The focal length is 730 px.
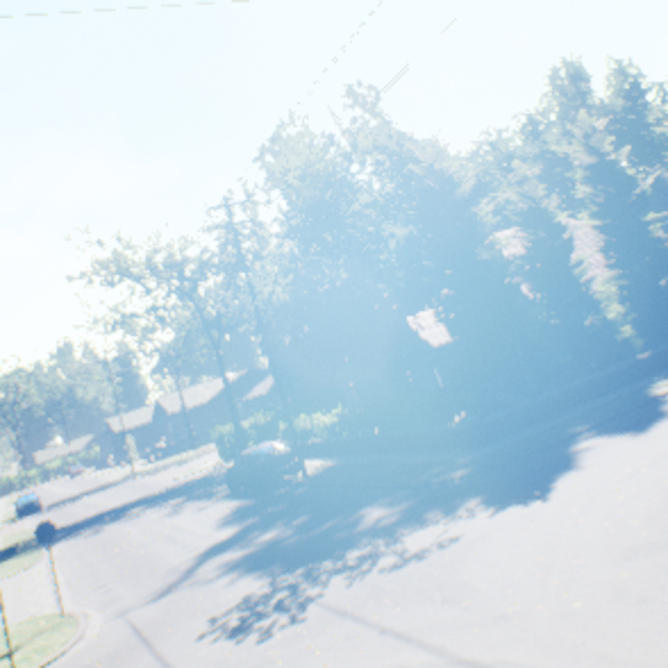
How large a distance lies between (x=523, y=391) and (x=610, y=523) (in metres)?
13.3

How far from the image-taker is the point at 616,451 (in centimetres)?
1813

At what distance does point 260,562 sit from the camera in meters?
18.9

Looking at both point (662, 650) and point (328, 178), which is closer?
point (662, 650)

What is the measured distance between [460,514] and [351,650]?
6115 millimetres

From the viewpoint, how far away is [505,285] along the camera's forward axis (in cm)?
2654

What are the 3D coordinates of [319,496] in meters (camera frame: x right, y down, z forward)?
(-0.48, 5.10, 25.77)

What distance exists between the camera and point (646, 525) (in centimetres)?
1245

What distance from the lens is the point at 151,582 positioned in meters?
20.9

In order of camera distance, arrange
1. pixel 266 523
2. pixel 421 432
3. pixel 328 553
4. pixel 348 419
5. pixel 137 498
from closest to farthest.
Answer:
pixel 328 553 → pixel 266 523 → pixel 421 432 → pixel 348 419 → pixel 137 498

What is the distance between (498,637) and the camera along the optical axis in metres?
10.3

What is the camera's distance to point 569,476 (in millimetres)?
17229

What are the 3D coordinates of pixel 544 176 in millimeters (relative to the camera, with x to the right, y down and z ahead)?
(22276, -17012, 75113)

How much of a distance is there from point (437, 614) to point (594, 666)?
334 cm

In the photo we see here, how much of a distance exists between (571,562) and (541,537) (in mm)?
1655

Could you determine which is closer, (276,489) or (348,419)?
(276,489)

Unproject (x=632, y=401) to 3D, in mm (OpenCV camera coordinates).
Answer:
(9239, 1834, 23351)

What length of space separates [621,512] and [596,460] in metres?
4.51

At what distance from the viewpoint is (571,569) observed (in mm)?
11735

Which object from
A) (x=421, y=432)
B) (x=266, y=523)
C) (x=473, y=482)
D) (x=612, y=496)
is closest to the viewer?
(x=612, y=496)

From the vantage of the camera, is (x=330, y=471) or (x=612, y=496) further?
(x=330, y=471)

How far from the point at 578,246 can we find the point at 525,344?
38.6ft

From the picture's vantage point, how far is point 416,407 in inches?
1110
